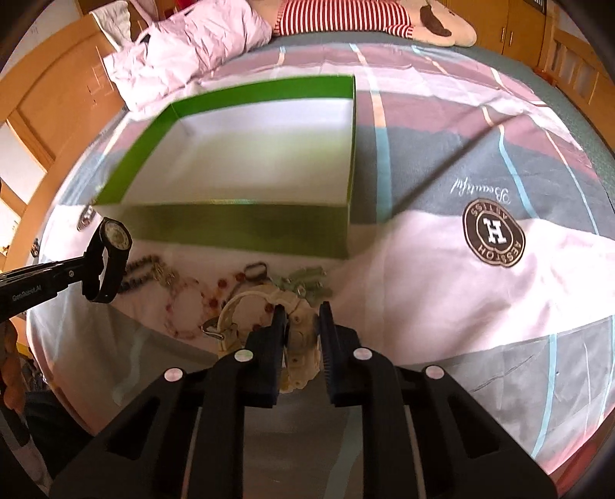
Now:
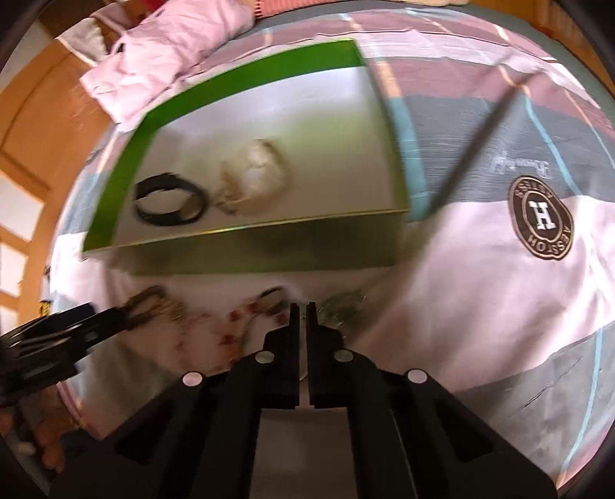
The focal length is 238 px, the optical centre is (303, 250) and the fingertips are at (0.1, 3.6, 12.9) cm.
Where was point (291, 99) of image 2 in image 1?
[289, 117]
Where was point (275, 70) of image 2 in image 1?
[280, 91]
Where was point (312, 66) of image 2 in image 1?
[312, 93]
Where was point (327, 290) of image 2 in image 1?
[297, 266]
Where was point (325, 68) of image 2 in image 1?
[322, 96]
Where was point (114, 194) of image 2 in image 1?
[127, 168]
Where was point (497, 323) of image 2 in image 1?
[443, 310]
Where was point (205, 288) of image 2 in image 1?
[198, 258]
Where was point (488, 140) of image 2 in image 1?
[452, 167]
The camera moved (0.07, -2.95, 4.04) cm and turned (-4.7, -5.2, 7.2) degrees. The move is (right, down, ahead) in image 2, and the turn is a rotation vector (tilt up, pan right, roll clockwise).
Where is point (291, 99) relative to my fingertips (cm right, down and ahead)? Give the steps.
Same point in image 1: (289, 117)
Lens distortion: too large to triangulate
Depth by eye ≈ 23.4 cm
Right of the camera ≈ -1.4 cm
Down from the camera ≈ -17.5 cm
From the fingertips = (right, down, depth) − fingertips = (-1.4, -17.5, 23.4) − (0.1, 3.6, 12.9) = (-1.5, -21.1, 10.5) cm
Is that point where the fingertips would close? no
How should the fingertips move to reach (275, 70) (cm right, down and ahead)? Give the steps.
Same point in image 1: (280, 91)
Lens distortion: too large to triangulate
Depth by eye ≈ 19.8 cm
Right of the camera ≈ -3.0 cm
Down from the camera ≈ -19.2 cm
From the fingertips = (right, down, depth) − fingertips = (-3.0, -19.2, 19.8) − (0.1, 3.6, 12.9) = (-3.1, -22.8, 6.9) cm
Is that point where the fingertips would close? no
